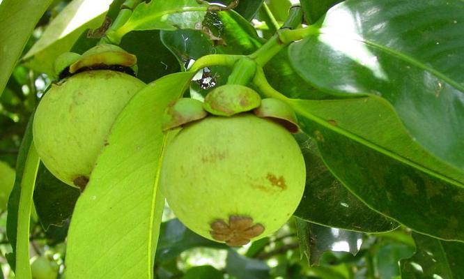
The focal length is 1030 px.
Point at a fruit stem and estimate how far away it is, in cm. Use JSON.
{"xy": [283, 37], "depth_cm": 44.7}
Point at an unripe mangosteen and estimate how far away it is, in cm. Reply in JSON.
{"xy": [233, 174], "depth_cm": 38.3}
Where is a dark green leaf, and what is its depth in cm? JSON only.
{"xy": [334, 198], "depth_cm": 49.9}
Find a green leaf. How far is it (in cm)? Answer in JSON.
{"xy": [22, 206], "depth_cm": 48.4}
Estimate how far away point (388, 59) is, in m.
0.40
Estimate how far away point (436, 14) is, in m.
0.42
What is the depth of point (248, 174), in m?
0.38
